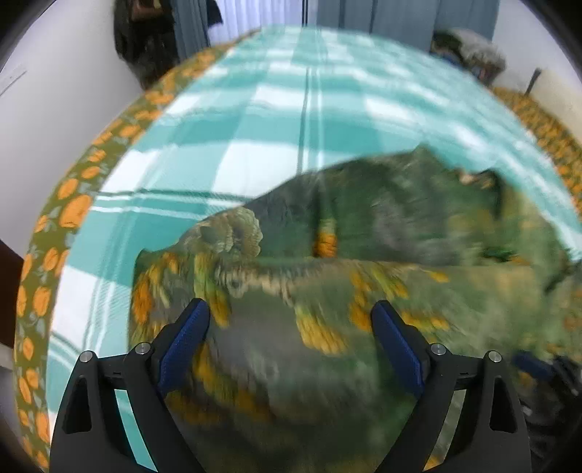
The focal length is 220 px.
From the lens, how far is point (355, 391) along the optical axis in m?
0.086

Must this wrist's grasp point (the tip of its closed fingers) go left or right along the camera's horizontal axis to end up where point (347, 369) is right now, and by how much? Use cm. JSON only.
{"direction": "right", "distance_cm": 2.8}

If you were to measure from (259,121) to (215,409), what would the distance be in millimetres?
271

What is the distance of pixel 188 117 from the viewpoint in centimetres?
25.2

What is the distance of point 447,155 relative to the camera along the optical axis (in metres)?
0.229

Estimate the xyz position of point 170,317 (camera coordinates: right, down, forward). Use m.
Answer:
(-0.063, 0.040, 0.103)

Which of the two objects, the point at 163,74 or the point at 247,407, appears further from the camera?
the point at 163,74

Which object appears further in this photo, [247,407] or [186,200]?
[186,200]

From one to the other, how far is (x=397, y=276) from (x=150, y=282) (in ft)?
0.474

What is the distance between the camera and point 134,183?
0.189 meters

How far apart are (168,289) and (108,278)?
0.084 meters

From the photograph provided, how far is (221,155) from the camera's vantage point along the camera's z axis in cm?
20.5

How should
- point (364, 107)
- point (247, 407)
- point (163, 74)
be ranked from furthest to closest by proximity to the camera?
point (163, 74), point (364, 107), point (247, 407)

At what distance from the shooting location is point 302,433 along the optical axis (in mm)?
77

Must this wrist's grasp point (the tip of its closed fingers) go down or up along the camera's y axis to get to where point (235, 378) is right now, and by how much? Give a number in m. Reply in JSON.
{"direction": "down", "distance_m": 0.029}

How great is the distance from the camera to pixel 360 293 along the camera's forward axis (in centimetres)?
11.3

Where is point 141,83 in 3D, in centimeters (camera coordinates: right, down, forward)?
(-142.6, -153.2, 141.2)

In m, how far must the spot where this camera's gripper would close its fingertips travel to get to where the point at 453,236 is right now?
0.131

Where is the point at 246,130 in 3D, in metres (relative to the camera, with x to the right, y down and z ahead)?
(-0.047, -0.124, 0.226)

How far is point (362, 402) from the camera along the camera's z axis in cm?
8.4

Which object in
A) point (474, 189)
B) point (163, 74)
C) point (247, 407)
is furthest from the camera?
point (163, 74)

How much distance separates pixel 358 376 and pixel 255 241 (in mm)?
93

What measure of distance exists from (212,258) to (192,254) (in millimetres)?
14

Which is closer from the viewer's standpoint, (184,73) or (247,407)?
(247,407)

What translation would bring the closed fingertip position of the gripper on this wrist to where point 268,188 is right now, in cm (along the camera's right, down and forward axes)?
(-1.7, -8.0, 5.4)

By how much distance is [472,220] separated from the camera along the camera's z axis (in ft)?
0.475

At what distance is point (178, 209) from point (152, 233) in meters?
0.030
